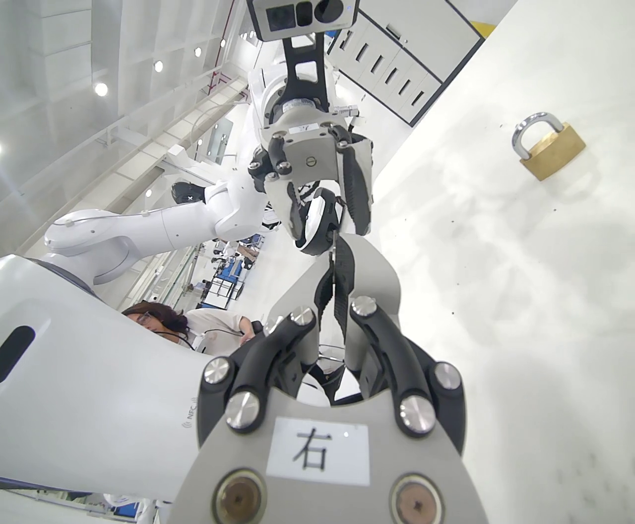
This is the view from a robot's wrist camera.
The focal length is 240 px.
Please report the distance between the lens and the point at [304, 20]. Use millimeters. About 142 millimeters from the camera.
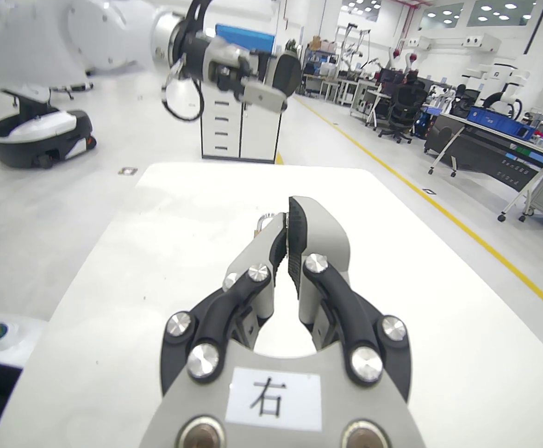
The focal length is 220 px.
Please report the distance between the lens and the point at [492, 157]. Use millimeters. About 2234 millimeters from the camera.
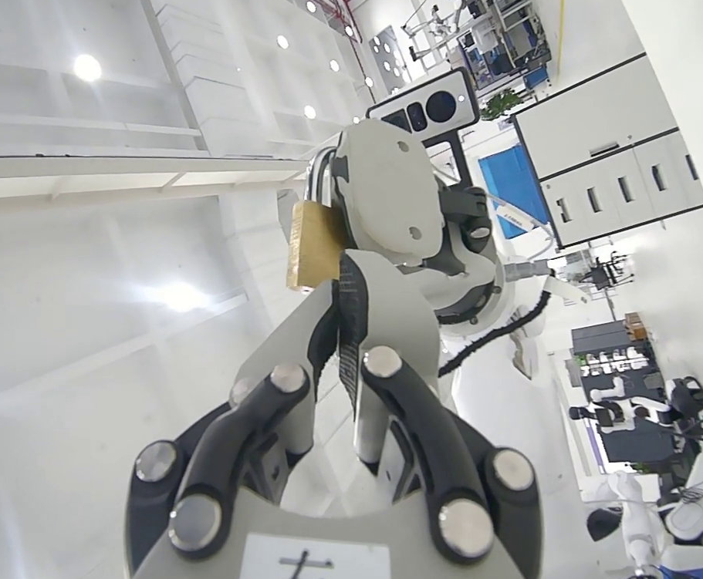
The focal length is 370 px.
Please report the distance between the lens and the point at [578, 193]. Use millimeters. About 1835 millimeters from the camera.
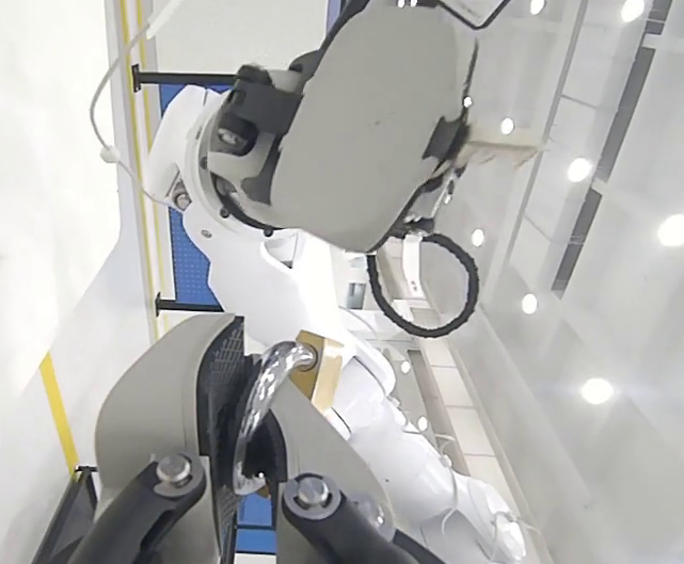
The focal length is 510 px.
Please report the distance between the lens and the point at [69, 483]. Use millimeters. About 2194 millimeters from the camera.
